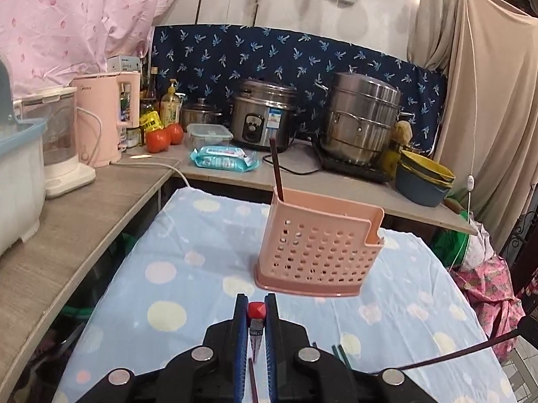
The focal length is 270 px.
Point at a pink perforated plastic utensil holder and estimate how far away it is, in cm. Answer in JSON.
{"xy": [320, 247], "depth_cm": 38.3}
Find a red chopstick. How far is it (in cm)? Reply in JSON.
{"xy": [254, 391], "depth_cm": 27.0}
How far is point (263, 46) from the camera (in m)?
1.01
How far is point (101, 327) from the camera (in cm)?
29.5
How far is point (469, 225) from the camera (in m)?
0.81
